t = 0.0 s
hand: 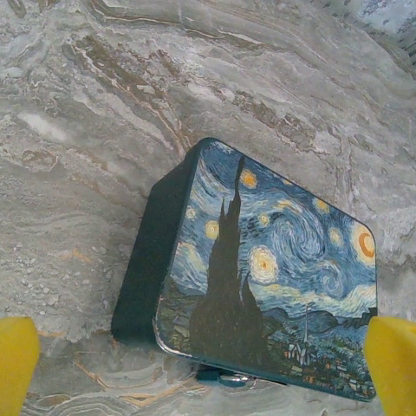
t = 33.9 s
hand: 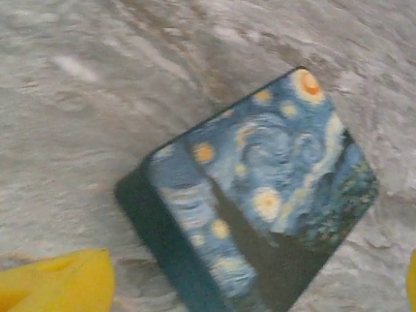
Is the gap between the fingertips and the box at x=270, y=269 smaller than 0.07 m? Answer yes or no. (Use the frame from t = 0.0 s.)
No.
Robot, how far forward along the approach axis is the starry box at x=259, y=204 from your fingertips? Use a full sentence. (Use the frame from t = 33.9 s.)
Along the gripper's pointing direction, the starry box at x=259, y=204 lies ahead of the fingertips by 0.134 m.
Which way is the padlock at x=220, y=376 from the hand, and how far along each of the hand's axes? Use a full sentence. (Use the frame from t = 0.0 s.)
The arm brings its fingertips to the padlock at x=220, y=376 by translating the gripper 0.014 m right, 0.124 m down and 0.085 m forward.
